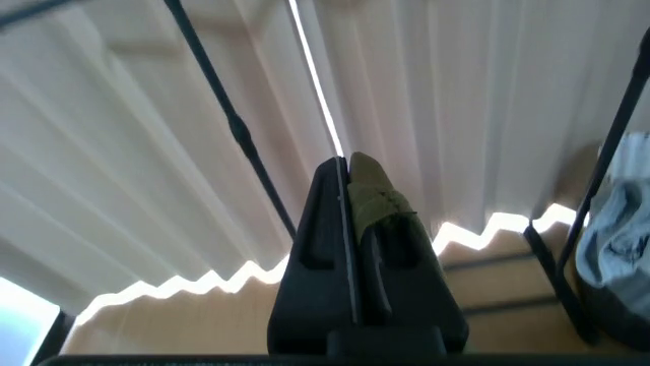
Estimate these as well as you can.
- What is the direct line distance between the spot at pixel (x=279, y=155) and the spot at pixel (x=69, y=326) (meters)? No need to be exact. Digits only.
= 1.39
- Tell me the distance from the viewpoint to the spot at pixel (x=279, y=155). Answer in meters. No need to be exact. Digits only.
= 1.01
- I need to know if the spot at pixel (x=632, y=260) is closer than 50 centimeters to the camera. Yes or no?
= No
